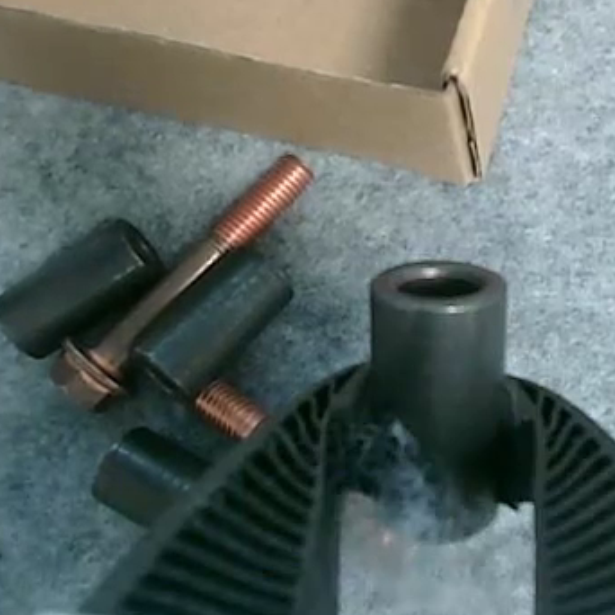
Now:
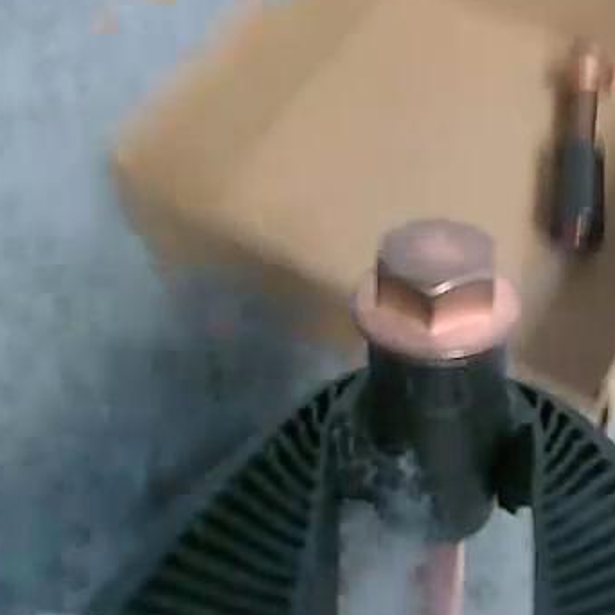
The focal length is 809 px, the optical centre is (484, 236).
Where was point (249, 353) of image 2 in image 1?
[77, 142]
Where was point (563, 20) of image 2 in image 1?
out of view
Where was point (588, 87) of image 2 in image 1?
out of view
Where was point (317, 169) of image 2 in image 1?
out of view
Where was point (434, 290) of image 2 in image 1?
moved
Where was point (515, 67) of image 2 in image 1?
out of view
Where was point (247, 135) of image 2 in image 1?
out of view
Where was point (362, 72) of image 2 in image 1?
out of view
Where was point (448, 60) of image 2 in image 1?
out of view
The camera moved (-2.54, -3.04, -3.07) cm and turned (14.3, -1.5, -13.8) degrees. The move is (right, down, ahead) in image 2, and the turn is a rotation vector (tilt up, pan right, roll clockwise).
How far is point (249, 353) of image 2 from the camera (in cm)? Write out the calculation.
Match in image 1: (77, 142)
Lens distortion: small
Corrected for the turn = (77, 142) rotated by (-14.3, 1.5, 13.8) degrees = (117, 253)
Disparity in x = 117 - 249 = -132 px
Pixels from centre = 117 - 484 = -367 px
Depth = (focal length × move right - pixels from centre × move ahead) / disparity = (809 × (-2.54) - (-367) × (-3.07)) / (-132) = (-2054.86 - 1126.69) / (-132) = -3181.55 / (-132) = 24.1 cm
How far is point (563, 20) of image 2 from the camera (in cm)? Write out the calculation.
Match in image 1: out of view, so can't triangulate
Depth by eye ≈ 30.7 cm
